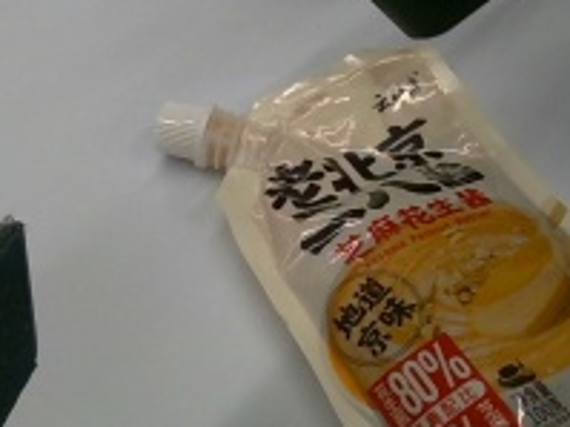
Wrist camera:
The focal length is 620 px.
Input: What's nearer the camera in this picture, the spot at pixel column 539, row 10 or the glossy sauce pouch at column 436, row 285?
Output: the glossy sauce pouch at column 436, row 285
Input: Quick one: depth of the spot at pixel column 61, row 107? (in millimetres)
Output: around 223 millimetres
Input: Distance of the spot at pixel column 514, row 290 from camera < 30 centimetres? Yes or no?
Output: yes
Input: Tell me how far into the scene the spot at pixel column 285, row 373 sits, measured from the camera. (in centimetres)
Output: around 15.9 centimetres
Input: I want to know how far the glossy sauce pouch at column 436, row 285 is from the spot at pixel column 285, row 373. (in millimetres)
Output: around 44 millimetres
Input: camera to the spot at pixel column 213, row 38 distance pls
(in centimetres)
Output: around 24.5 centimetres
